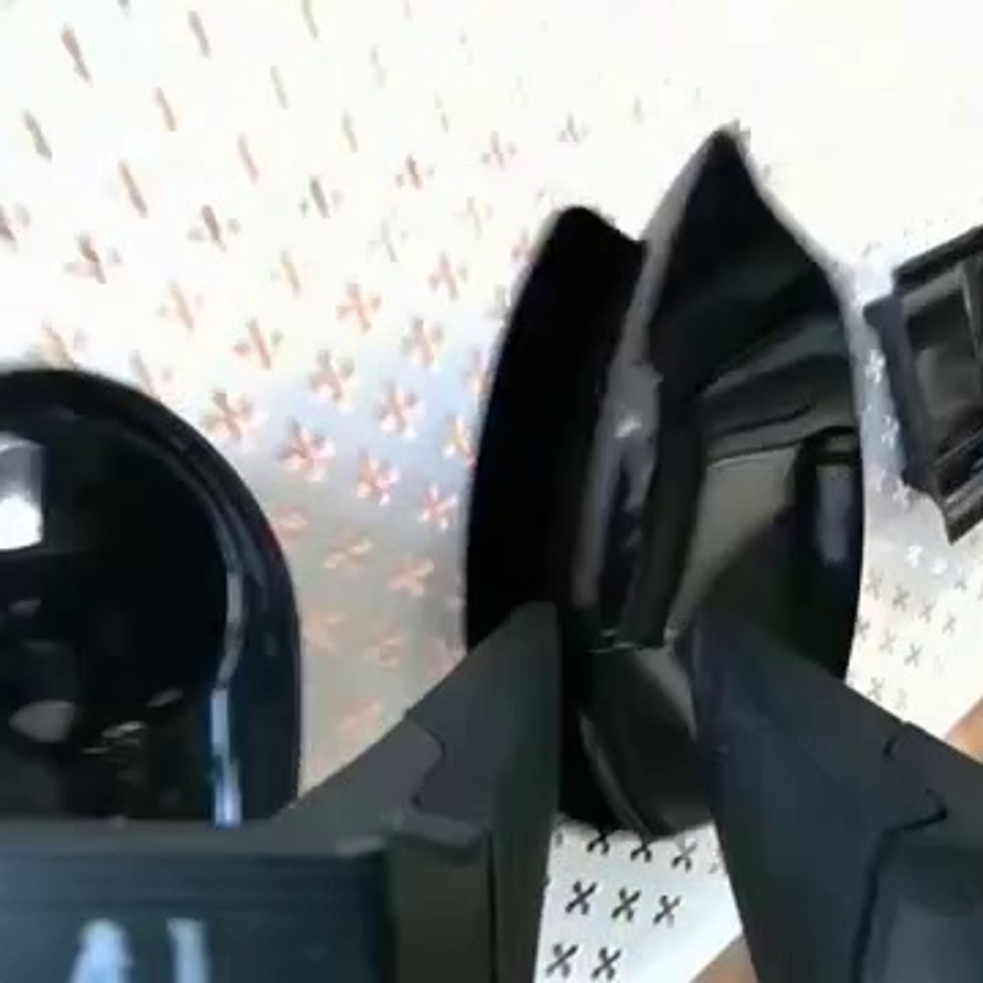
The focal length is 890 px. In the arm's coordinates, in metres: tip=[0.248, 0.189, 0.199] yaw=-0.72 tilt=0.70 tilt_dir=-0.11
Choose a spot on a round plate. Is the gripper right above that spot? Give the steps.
Round plate: at (25, 602)
Spot straight below the gripper: (464, 620)
Offset right in the picture: about -0.063 m
Offset up in the picture: about 0.007 m
Picture right, in the arm's axes = (cos(yaw), sin(yaw)) = (cos(-0.72), sin(-0.72)) = (0.752, -0.659)
Picture up, in the arm's axes = (-sin(yaw), cos(yaw)) = (0.659, 0.752)
Move = offset right * picture right + offset up * picture up = -0.063 * (0.752, -0.659) + 0.007 * (0.659, 0.752) = (-0.043, 0.047) m
New position = tip + move = (0.248, 0.189) + (-0.043, 0.047) = (0.205, 0.236) m
Distance to move = sqrt((-0.043)^2 + 0.047^2) = 0.064 m
Lined up (within 0.02 m)? 0.064 >= 0.02, so no
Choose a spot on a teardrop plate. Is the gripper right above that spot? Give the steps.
Teardrop plate: at (678, 506)
Spot straight below the gripper: (464, 620)
Offset right in the picture: about 0.021 m
Offset up in the picture: about 0.018 m
Picture right, in the arm's axes = (cos(yaw), sin(yaw)) = (cos(-0.72), sin(-0.72)) = (0.752, -0.659)
Picture up, in the arm's axes = (-sin(yaw), cos(yaw)) = (0.659, 0.752)
Move = offset right * picture right + offset up * picture up = 0.021 * (0.752, -0.659) + 0.018 * (0.659, 0.752) = (0.028, 0.000) m
New position = tip + move = (0.248, 0.189) + (0.028, 0.000) = (0.276, 0.189) m
Distance to move = sqrt(0.028^2 + 0.000^2) = 0.028 m
Lined up (within 0.02 m)? 0.028 >= 0.02, so no
